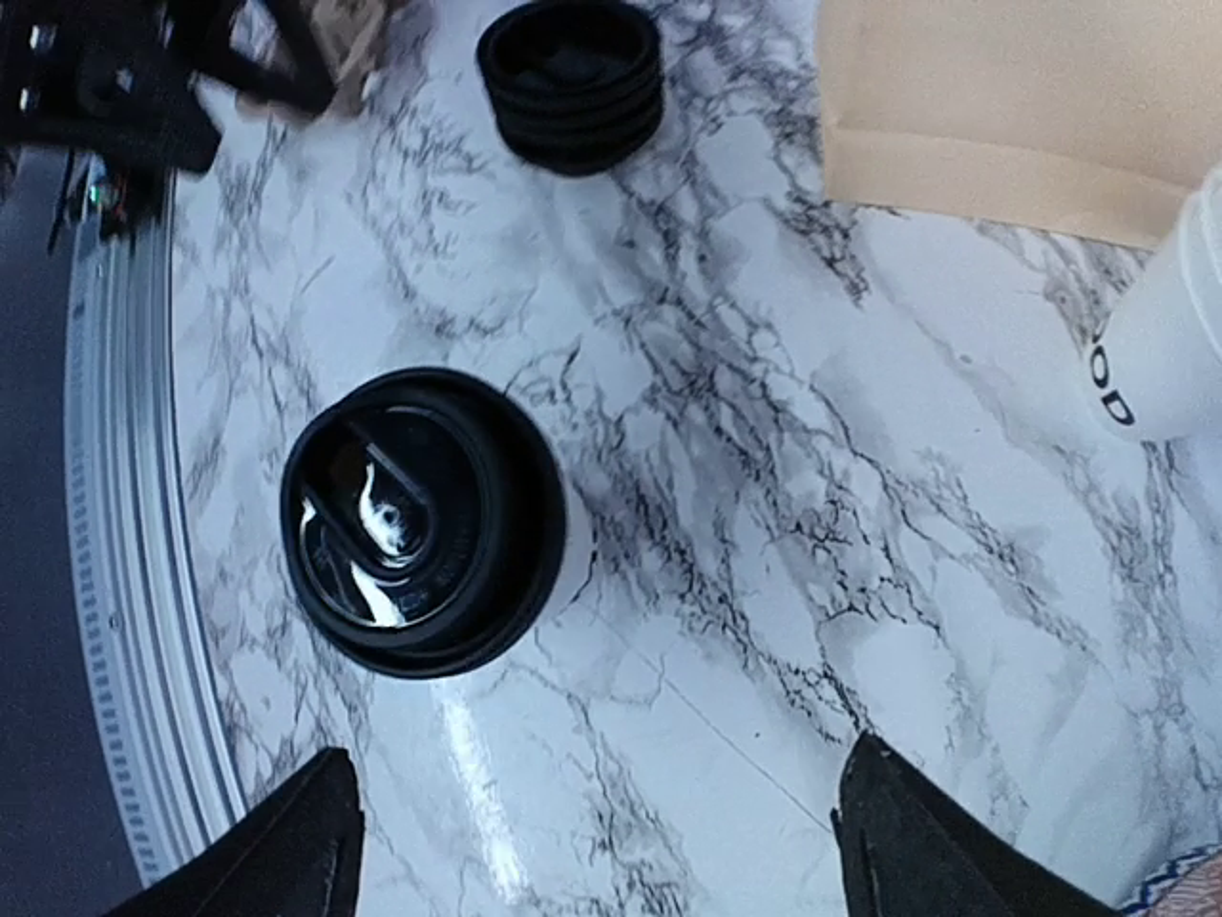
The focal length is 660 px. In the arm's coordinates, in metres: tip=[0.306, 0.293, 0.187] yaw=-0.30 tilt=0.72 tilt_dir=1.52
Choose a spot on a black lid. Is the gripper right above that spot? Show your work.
Black lid: pixel (422, 545)
Going straight down, the gripper lands at: (690, 675)
Error right in the image ~ -0.056 m
Error up in the image ~ 0.045 m
Image right, in the arm's axes = (cos(yaw), sin(yaw)) = (cos(-0.30), sin(-0.30)) = (0.955, -0.296)
Image up, in the arm's axes = (-sin(yaw), cos(yaw)) = (0.296, 0.955)
Move = error right * image right + error up * image up = -0.056 * (0.955, -0.296) + 0.045 * (0.296, 0.955) = (-0.040, 0.060) m
Goal = tip + move = (0.306, 0.293) + (-0.040, 0.060) = (0.266, 0.353) m
Length of the move = sqrt((-0.040)**2 + 0.060**2) = 0.072 m
Lined up (within 0.02 m)? 0.072 >= 0.02, so no
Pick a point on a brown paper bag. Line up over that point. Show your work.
Brown paper bag: pixel (1066, 115)
Going straight down, the gripper lands at: (690, 675)
Error right in the image ~ 0.172 m
Error up in the image ~ 0.202 m
Image right, in the arm's axes = (cos(yaw), sin(yaw)) = (cos(-0.30), sin(-0.30)) = (0.955, -0.296)
Image up, in the arm's axes = (-sin(yaw), cos(yaw)) = (0.296, 0.955)
Move = error right * image right + error up * image up = 0.172 * (0.955, -0.296) + 0.202 * (0.296, 0.955) = (0.224, 0.142) m
Goal = tip + move = (0.306, 0.293) + (0.224, 0.142) = (0.530, 0.435) m
Length of the move = sqrt(0.224**2 + 0.142**2) = 0.265 m
Lined up before moving (within 0.02 m)? 0.265 >= 0.02, so no
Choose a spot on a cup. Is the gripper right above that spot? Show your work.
Cup: pixel (1156, 354)
Going straight down, the gripper lands at: (690, 675)
Error right in the image ~ 0.193 m
Error up in the image ~ 0.106 m
Image right, in the arm's axes = (cos(yaw), sin(yaw)) = (cos(-0.30), sin(-0.30)) = (0.955, -0.296)
Image up, in the arm's axes = (-sin(yaw), cos(yaw)) = (0.296, 0.955)
Move = error right * image right + error up * image up = 0.193 * (0.955, -0.296) + 0.106 * (0.296, 0.955) = (0.216, 0.044) m
Goal = tip + move = (0.306, 0.293) + (0.216, 0.044) = (0.522, 0.337) m
Length of the move = sqrt(0.216**2 + 0.044**2) = 0.220 m
Lined up (within 0.02 m)? 0.220 >= 0.02, so no
